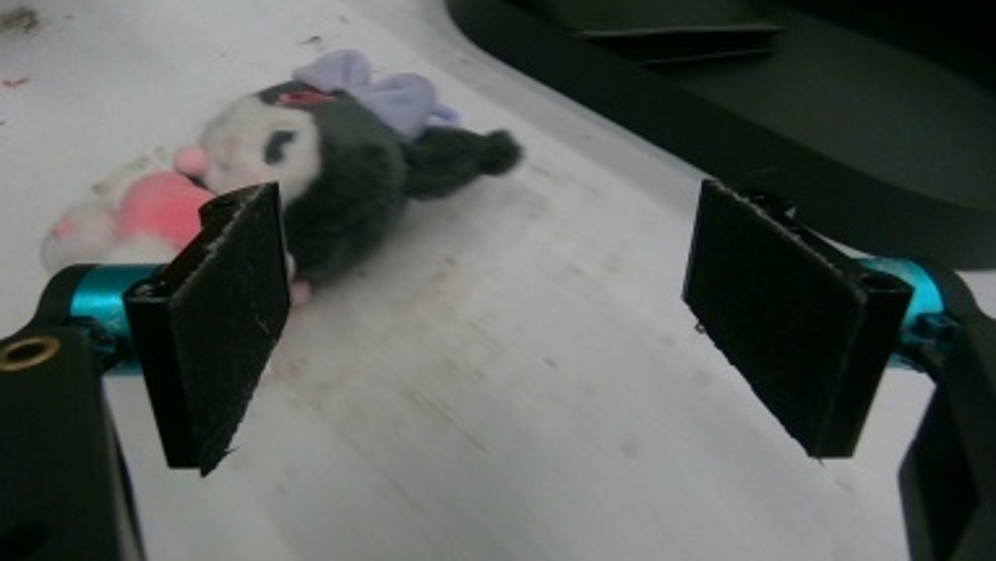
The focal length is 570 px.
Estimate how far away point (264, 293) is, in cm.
9.7
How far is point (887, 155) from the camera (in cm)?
22.2
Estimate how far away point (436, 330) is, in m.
0.179
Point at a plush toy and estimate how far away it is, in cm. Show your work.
Location: (363, 150)
Endpoints: (224, 112), (327, 278)
Apparent span = √((327 − 224)² + (278 − 112)²) = 195 px
Actual span ≈ 5.7 cm
Distance from the camera = focal length × actual span / apparent span = 570 × 5.7 / 195 = 16.7 cm
